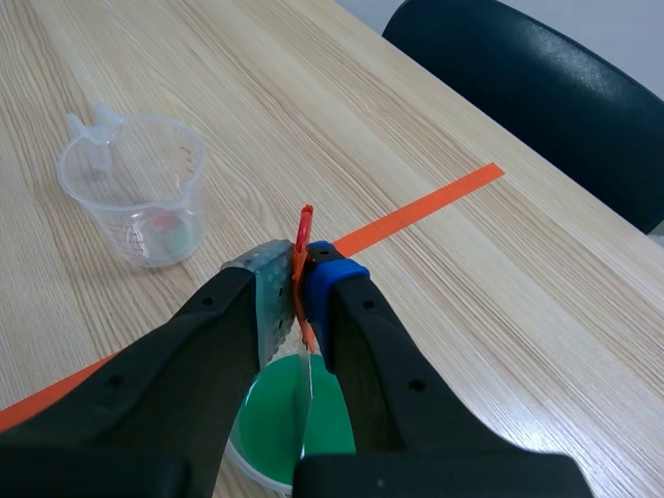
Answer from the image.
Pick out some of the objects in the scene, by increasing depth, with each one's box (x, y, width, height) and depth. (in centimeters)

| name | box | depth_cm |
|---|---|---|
| clear plastic measuring cup | [57, 103, 147, 164] | 34.0 |
| black chair | [384, 0, 280, 232] | 44.9 |

